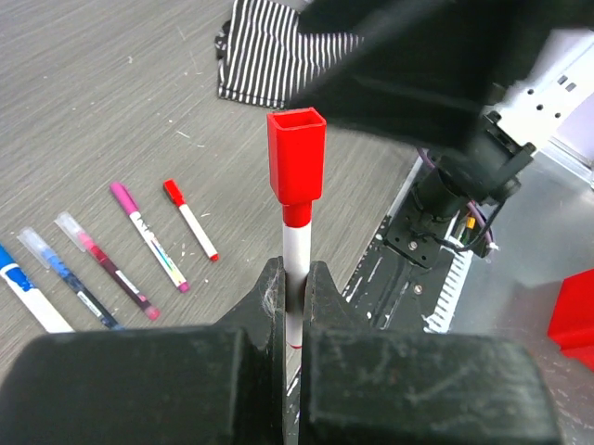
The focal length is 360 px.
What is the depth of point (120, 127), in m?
0.426
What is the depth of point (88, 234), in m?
0.363
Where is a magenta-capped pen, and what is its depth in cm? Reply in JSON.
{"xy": [121, 192], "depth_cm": 38.1}
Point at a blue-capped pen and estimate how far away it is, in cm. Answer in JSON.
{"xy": [32, 297], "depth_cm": 31.3}
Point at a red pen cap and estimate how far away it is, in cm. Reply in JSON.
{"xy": [295, 130], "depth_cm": 8.8}
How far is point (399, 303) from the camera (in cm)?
42.1
